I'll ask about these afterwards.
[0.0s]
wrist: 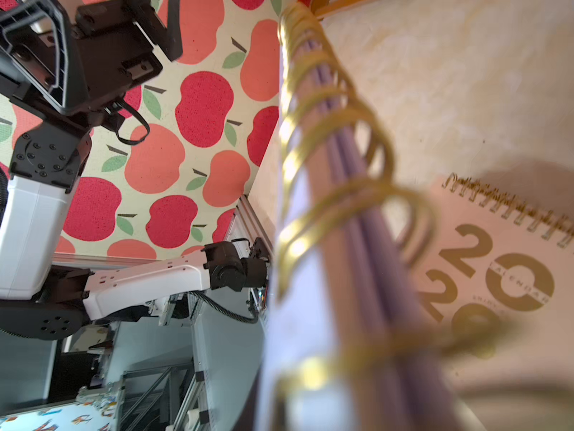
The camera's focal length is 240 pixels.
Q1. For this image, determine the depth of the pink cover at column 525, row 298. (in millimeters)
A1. 162 mm.

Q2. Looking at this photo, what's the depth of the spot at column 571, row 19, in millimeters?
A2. 212 mm.

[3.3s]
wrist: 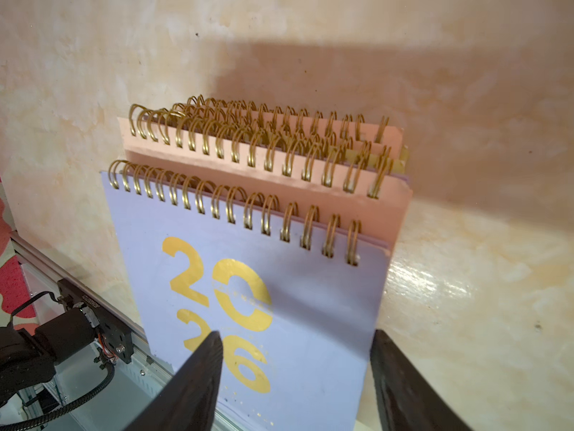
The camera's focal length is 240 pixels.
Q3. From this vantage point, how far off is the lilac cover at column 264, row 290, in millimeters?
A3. 112 mm.

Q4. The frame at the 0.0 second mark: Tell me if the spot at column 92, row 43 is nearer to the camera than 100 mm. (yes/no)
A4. No.

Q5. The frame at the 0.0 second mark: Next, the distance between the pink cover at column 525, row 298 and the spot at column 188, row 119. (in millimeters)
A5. 709 mm.

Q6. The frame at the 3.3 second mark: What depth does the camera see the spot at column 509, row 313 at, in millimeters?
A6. 131 mm.

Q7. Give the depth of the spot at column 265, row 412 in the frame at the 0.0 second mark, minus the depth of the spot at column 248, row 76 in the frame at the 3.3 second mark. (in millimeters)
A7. -103 mm.

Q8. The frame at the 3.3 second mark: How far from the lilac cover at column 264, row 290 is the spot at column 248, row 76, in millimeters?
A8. 134 mm.

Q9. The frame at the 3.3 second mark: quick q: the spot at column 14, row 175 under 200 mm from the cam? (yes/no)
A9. No.

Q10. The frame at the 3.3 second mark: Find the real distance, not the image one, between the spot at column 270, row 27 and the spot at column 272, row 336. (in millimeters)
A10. 168 mm.

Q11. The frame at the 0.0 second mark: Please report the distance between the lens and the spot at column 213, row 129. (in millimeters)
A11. 684 mm.

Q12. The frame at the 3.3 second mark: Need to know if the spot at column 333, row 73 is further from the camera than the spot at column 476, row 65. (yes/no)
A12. Yes.

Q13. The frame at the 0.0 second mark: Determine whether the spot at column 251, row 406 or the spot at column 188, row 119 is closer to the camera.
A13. The spot at column 251, row 406.

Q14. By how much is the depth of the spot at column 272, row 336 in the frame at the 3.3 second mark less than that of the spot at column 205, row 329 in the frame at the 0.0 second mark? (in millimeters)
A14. 752 mm.

